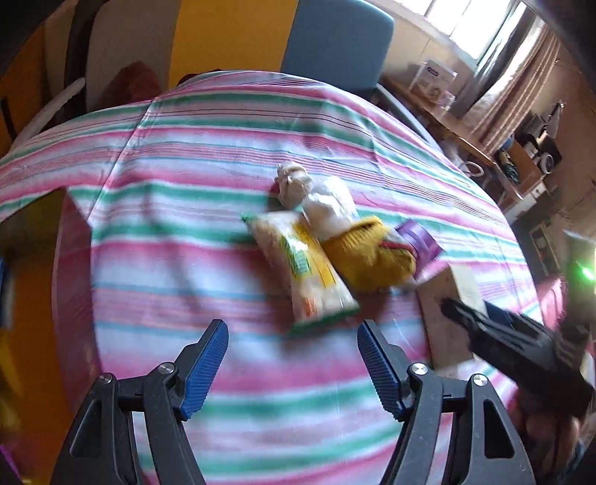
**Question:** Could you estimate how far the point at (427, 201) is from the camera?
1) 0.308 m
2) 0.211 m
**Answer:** 1

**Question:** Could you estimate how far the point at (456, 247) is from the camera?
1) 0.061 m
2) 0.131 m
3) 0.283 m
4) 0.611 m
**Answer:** 3

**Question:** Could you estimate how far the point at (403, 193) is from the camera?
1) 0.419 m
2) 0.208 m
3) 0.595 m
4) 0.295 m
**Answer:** 4

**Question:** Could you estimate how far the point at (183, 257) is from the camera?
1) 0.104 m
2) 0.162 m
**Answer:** 2

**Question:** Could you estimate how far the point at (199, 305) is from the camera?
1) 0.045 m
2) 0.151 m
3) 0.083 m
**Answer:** 2

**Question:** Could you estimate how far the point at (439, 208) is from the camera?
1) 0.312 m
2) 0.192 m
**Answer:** 1

